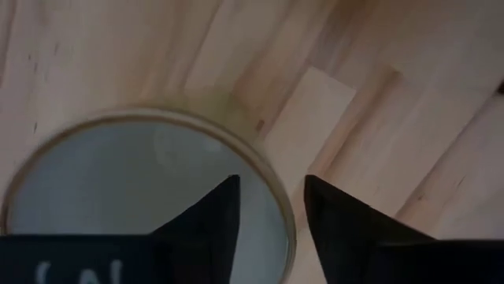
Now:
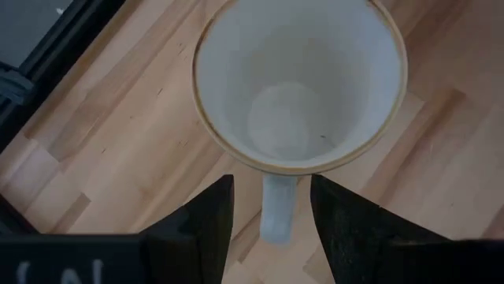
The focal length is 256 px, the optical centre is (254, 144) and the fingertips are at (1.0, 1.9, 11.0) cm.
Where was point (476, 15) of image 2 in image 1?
out of view
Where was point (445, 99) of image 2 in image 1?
[380, 83]
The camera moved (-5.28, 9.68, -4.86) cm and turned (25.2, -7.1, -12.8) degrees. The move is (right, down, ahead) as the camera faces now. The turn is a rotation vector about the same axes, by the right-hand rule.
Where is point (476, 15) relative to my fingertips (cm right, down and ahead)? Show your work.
Same point in image 1: out of view, so can't triangulate
Depth by eye ≈ 22.4 cm
Right of the camera ≈ 19.7 cm
Down from the camera ≈ -11.4 cm
From the fingertips = (right, down, depth) - fingertips = (19.7, -11.4, 22.4) - (1.0, 1.9, 11.0) = (18.7, -13.3, 11.4) cm
Between the fingers? no
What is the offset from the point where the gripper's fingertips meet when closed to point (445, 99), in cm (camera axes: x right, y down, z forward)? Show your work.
Same point in image 1: (380, 83)
Lens distortion: small
Corrected for the turn = (380, 83) rotated by (-25.2, 7.1, 12.8) degrees = (423, 233)
Disparity in y = 233 - 99 = 134 px
Pixels from centre = 233 - 144 = 89 px
Depth = (focal length * move down - pixels from centre * move ahead) / disparity = (256 * 9.68 - 89 * (-4.86)) / 134 = (2478.08 - (-432.54)) / 134 = 2910.62 / 134 = 21.7 cm
Right of the camera ≈ 16.5 cm
Down from the camera ≈ -3.8 cm
From the fingertips = (right, down, depth) - fingertips = (16.5, -3.8, 21.7) - (1.0, 1.9, 11.0) = (15.5, -5.7, 10.7) cm
Between the fingers? no
